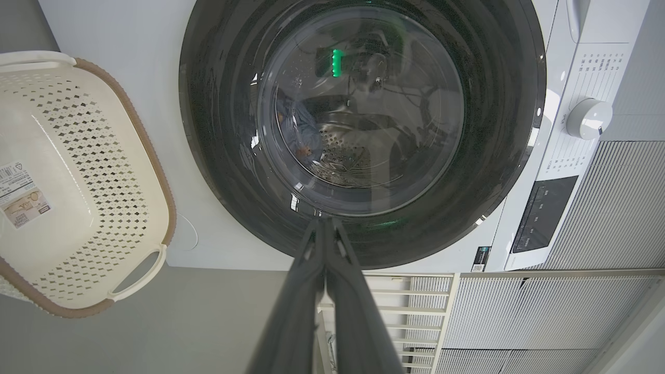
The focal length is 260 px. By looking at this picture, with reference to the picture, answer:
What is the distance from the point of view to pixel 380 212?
407 millimetres

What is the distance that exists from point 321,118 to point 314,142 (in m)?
0.040

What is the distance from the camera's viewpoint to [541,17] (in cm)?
27.1

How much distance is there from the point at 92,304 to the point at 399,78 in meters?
0.483

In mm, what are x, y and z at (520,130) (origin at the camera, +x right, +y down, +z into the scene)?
(231, -61, 303)

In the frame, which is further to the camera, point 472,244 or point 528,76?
point 472,244

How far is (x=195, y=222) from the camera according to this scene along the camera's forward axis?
0.475m

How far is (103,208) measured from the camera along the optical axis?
0.413 metres

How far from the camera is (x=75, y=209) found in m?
0.381

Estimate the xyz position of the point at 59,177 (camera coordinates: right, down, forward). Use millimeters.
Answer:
(-409, -4, 360)

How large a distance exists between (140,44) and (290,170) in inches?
10.56

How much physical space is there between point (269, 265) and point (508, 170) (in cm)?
43.9

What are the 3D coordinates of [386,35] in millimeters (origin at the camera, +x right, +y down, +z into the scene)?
(70, -186, 320)

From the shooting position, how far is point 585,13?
265 mm

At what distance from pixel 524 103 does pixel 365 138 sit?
0.204m

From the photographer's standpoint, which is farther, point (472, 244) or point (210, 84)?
point (472, 244)

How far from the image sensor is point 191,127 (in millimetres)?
347

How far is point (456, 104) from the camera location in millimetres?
335

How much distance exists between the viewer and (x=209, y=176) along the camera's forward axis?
1.233 ft

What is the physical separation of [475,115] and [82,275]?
0.574 m

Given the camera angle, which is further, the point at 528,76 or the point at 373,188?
the point at 373,188
